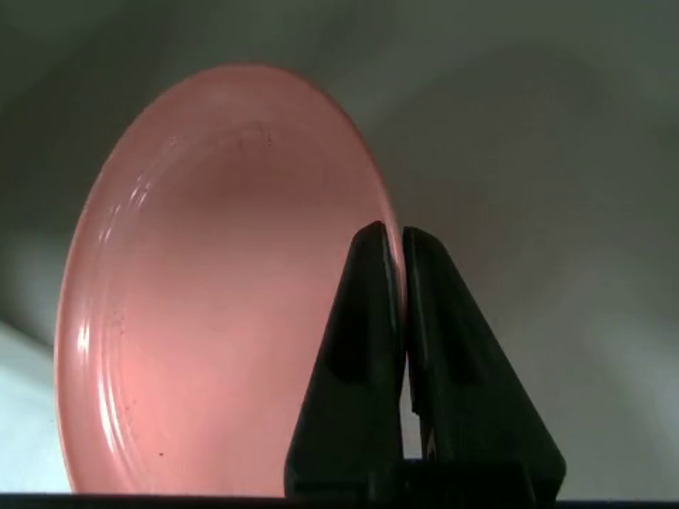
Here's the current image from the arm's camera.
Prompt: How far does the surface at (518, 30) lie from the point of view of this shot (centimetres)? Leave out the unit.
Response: 38.2

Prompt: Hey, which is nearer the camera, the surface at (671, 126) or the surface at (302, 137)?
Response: surface at (302, 137)

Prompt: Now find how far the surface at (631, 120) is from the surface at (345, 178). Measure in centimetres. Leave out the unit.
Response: 23.1

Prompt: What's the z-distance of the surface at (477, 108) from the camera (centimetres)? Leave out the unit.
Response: 33.2

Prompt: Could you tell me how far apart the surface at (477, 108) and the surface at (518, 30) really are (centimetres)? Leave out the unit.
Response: 10.9

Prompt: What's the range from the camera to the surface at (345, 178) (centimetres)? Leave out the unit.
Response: 14.8

